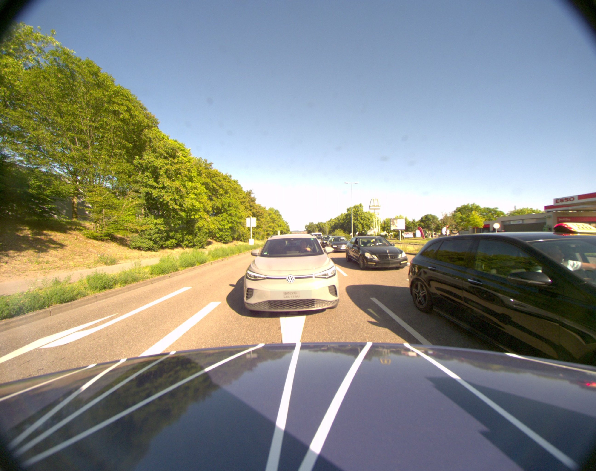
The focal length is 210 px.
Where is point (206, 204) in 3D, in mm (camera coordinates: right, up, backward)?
(-9105, 3291, -20513)

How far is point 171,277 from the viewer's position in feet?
29.1

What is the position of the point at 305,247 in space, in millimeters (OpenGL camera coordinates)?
(160, -244, -5291)

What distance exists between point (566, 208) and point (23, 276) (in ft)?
188

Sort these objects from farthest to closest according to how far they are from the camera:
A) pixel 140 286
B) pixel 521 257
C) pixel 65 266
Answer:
pixel 65 266 > pixel 140 286 > pixel 521 257

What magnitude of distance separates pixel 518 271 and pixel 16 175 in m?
18.8

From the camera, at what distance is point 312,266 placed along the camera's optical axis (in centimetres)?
436

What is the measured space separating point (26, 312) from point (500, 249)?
8.36 m

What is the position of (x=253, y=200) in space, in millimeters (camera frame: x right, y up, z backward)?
(-10348, 8352, -47486)

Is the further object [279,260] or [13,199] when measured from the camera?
[13,199]

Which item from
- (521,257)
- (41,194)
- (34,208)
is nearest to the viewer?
(521,257)

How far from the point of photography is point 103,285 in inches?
233

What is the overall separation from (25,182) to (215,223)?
44.2 ft

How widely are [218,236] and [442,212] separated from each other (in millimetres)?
38264

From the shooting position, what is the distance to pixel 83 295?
18.7 ft

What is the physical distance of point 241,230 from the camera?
35879mm

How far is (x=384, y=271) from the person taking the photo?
9.35m

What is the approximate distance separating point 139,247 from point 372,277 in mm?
14801

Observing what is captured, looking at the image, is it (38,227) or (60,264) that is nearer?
(60,264)

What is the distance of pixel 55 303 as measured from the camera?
4.68 m

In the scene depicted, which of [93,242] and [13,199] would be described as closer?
[13,199]

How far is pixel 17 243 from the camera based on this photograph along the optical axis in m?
9.51

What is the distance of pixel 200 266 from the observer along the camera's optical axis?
37.8ft
